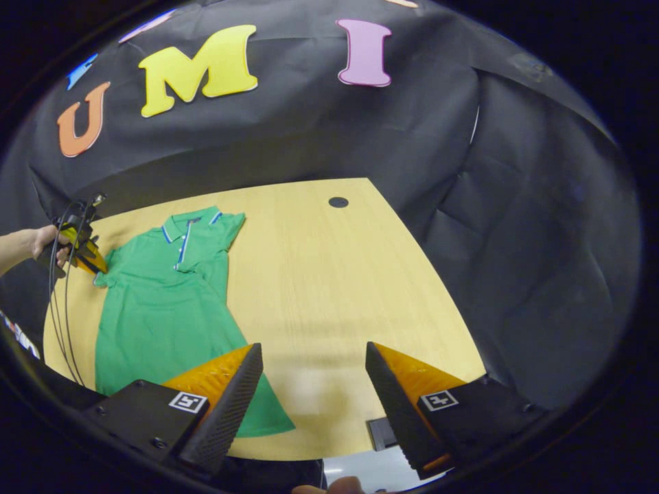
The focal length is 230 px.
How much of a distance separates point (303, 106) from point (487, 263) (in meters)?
0.825

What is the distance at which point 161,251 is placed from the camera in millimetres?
411

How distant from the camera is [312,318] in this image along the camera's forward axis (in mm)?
327

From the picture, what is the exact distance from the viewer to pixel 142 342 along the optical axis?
23.8 cm

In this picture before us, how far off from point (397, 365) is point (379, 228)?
0.424 m

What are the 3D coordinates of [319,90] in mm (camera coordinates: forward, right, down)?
(440, -12, -466)

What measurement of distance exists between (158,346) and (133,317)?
10.0cm

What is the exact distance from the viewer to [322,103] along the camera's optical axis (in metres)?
0.471

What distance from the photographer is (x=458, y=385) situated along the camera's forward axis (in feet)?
0.228

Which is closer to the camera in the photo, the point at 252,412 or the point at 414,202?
the point at 252,412

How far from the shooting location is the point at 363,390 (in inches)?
9.44

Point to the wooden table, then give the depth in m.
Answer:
(335,289), 0.372 m

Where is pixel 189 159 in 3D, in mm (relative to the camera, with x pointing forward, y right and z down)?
(499, -400, -297)

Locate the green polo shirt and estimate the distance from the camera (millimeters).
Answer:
(169, 309), 301 millimeters

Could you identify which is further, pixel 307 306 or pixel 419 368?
pixel 307 306

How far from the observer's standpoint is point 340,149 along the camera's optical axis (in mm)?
601

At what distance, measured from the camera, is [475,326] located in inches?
28.87

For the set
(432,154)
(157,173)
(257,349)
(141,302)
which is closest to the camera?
(257,349)

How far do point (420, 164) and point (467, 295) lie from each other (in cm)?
60.8
